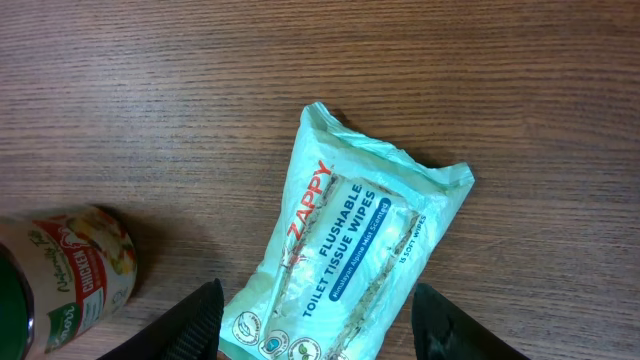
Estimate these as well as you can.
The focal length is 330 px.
Which of the packet seen at [372, 205] or the ribbed green lid seen at [16, 304] would a wiper moving upward from the image's bottom border reach sooner? Format: JSON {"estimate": "the ribbed green lid"}
In a Cartesian frame with y pointing up over the image, would subtracting the y of the packet seen at [372, 205] from the y of the ribbed green lid seen at [16, 304] give a negative or positive number? Format: JSON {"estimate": "negative"}
In image pixels, stepping by dx = x of the packet seen at [372, 205] minus x of the ribbed green lid seen at [16, 304] moves you which way, right or left? Format: JSON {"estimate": "right"}
Turn the photo upside down with a half-turn. Is the ribbed green lid seen at [16, 304] then to the left or right of the packet seen at [372, 205]? Format: JSON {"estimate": "right"}
